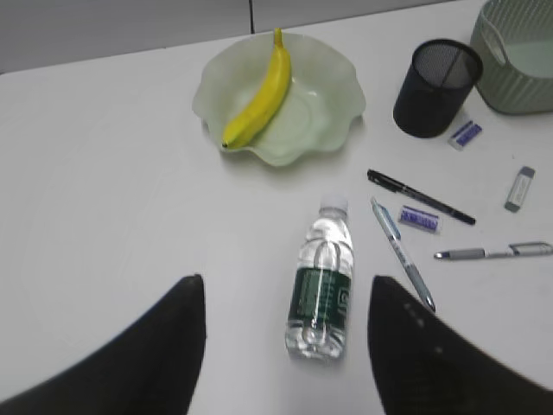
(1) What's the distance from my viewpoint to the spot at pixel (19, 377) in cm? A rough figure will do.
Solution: 44
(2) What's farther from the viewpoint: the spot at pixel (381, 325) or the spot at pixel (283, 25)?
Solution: spot at pixel (283, 25)
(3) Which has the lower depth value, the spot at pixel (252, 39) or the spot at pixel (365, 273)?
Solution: spot at pixel (365, 273)
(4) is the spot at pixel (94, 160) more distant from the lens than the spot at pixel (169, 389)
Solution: yes
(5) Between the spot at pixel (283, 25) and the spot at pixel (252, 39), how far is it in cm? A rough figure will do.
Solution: 11
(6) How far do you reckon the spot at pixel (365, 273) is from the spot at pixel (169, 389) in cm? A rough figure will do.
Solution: 42
